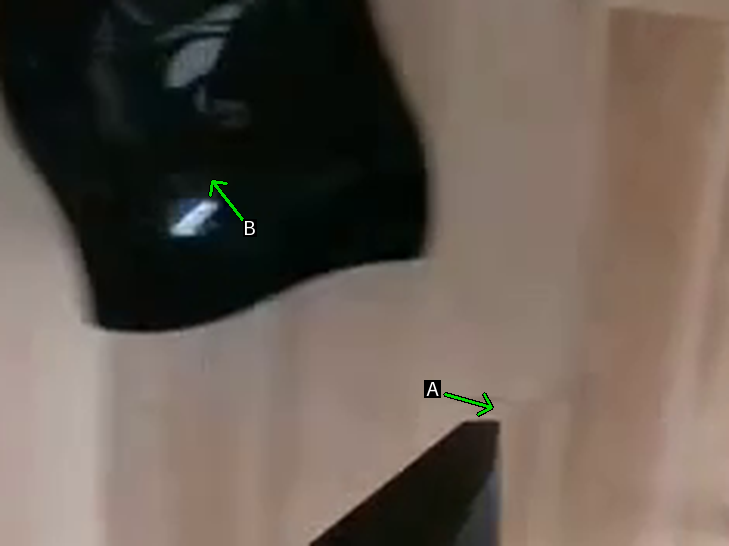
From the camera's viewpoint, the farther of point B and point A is point A.
